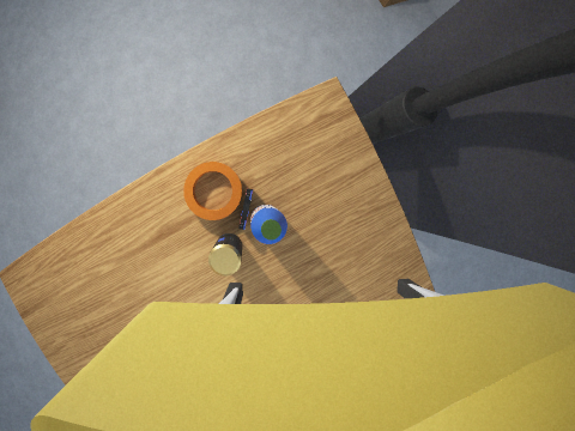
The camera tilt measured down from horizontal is 82 deg.
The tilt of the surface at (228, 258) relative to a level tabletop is 0 deg.
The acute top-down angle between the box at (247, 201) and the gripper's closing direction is 78 deg.
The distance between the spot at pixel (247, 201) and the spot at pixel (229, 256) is 5 inches.
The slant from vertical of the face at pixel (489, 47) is 0 deg.
